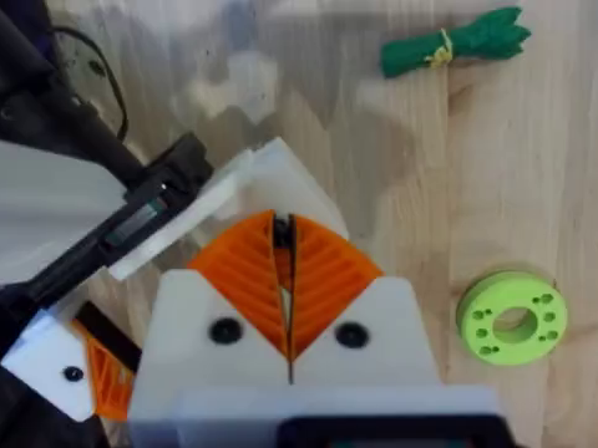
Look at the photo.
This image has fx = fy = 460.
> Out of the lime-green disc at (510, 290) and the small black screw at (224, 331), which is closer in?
small black screw
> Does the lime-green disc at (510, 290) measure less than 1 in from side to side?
No.
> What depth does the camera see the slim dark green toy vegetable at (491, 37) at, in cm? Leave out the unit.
31.1
